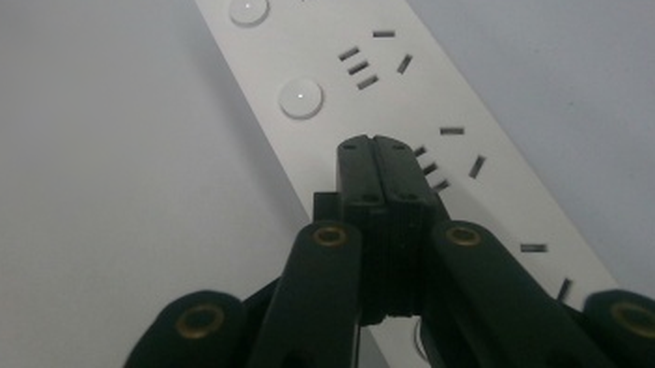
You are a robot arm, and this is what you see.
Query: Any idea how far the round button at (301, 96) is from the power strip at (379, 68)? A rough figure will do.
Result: around 3 centimeters
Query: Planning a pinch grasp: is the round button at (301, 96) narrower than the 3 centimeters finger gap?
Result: yes
